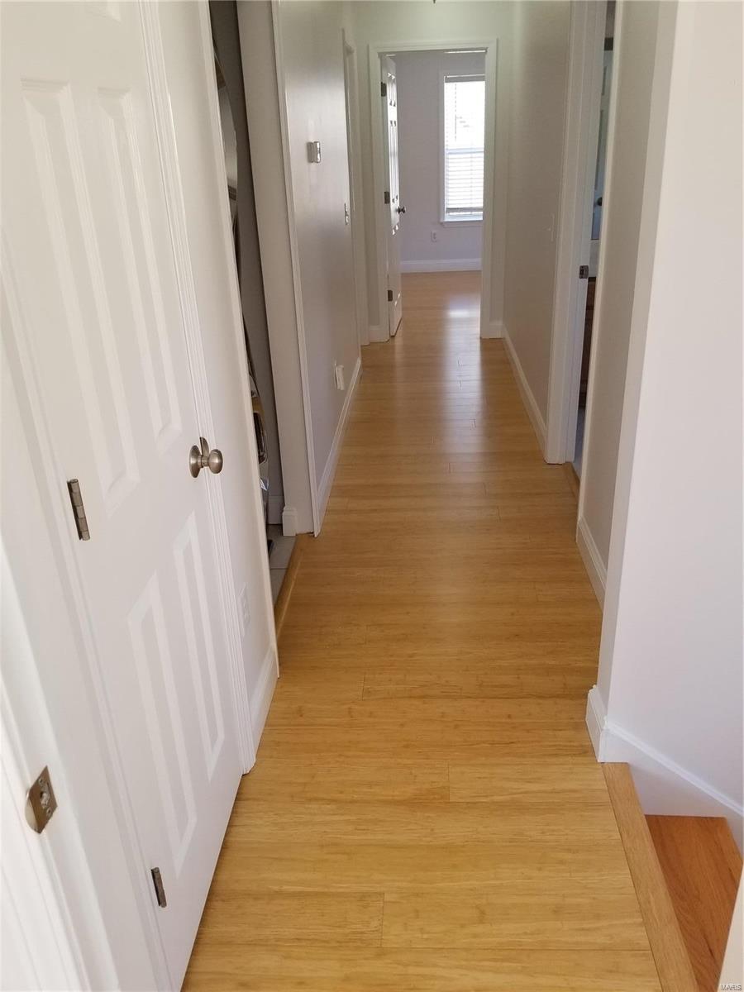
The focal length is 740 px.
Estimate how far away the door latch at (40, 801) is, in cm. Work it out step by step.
Edge pixels: (42, 770), (41, 833)
True span ≈ 6.7 cm
Apparent span = √((42 - 41)² + (833 - 770)²) = 63 px
Distance = focal length × true span / apparent span = 740 × 6.7 / 63 = 78.7 cm
